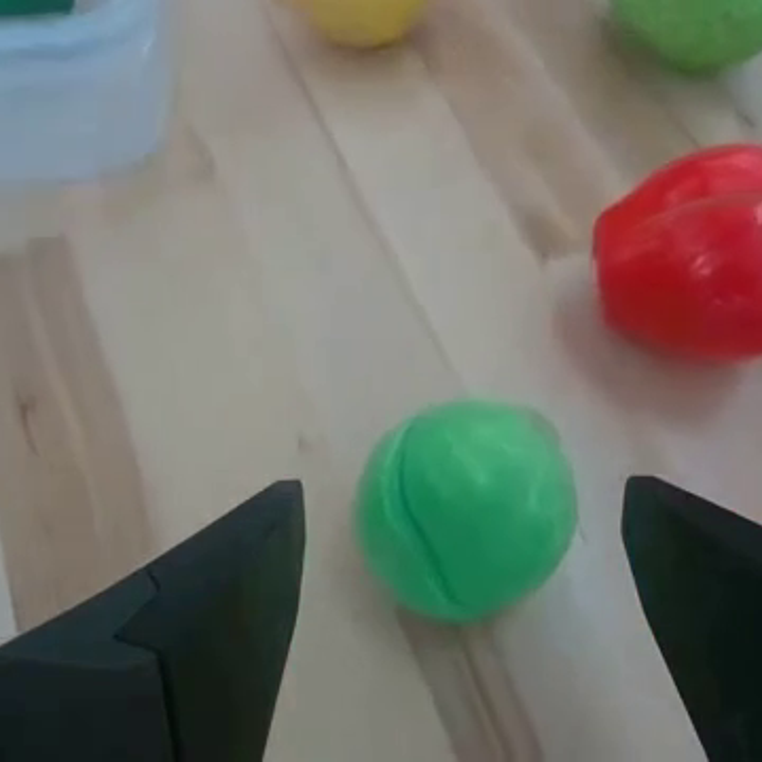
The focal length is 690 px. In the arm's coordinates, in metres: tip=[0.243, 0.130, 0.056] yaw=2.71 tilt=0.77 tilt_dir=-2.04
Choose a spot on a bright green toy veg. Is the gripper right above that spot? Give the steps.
Bright green toy veg: at (466, 498)
Where the gripper would land: (441, 551)
Offset right in the image ≈ 0.005 m
Offset up in the image ≈ 0.010 m
Image right, in the arm's axes = (cos(yaw), sin(yaw)) = (cos(2.71), sin(2.71)) = (-0.908, 0.418)
Image up, in the arm's axes = (-sin(yaw), cos(yaw)) = (-0.418, -0.908)
Move = offset right × image right + offset up × image up = 0.005 × (-0.908, 0.418) + 0.010 × (-0.418, -0.908) = (-0.009, -0.007) m
Target = tip + move = (0.243, 0.130) + (-0.009, -0.007) = (0.234, 0.123) m
Length of the move = √((-0.009)² + (-0.007)²) = 0.011 m
Lined up (within 0.02 m)? 0.011 < 0.02, so yes
